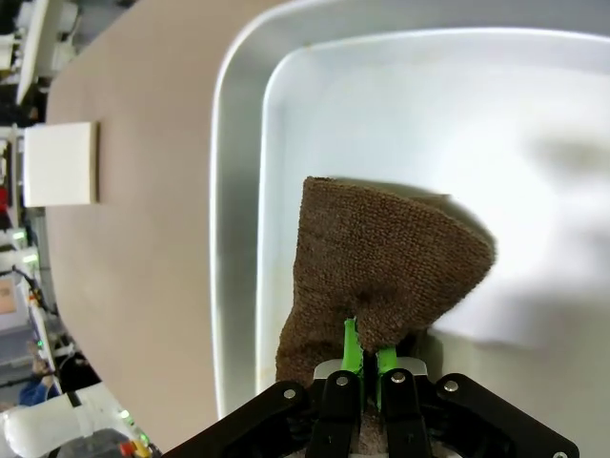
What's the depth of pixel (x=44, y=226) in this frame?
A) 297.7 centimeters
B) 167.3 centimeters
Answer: B
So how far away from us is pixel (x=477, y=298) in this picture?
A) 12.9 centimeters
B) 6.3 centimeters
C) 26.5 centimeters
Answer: A
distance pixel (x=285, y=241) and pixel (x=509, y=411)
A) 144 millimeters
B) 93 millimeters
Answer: A
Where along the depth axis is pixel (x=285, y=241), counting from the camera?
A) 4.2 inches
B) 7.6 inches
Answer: B
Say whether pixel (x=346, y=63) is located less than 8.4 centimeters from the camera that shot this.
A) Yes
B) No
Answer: B
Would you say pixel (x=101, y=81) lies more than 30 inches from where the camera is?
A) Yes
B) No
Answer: B
